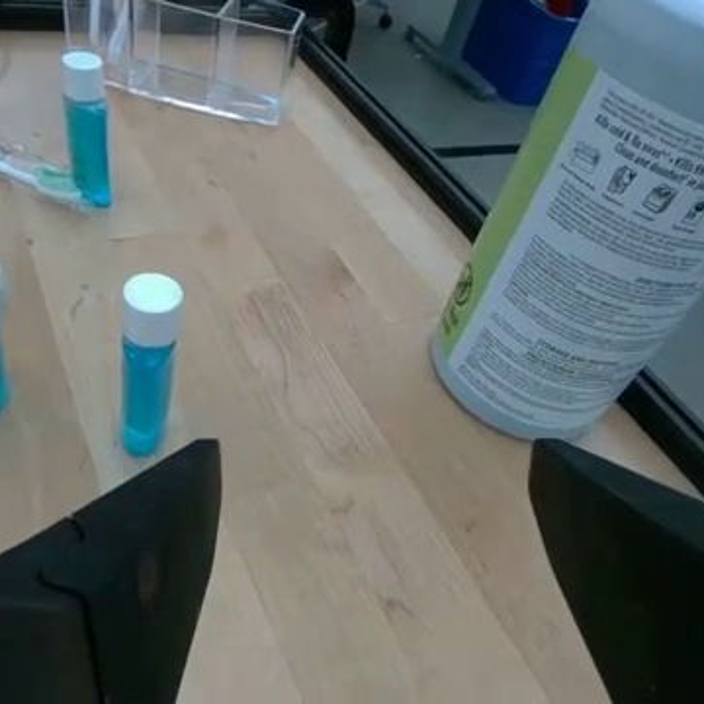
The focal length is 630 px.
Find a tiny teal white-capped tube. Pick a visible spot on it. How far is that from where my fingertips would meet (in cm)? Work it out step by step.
Where the fingertips would meet: at (376, 461), depth ≈ 10.9 cm
Tiny teal white-capped tube: at (151, 290), depth ≈ 23.8 cm
Ahead = object depth - fingertip depth = 23.8 - 10.9 = 12.9 cm
Right of the fingertips ≈ -7.2 cm
Down from the fingertips ≈ -4.3 cm
Total distance = sqrt(ahead^2 + right^2 + down^2) = sqrt(12.9^2 + (-7.2)^2 + (-4.3)^2) = 15.4 cm
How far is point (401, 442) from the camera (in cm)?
32.8
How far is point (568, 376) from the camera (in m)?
0.306
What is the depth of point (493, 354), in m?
0.319
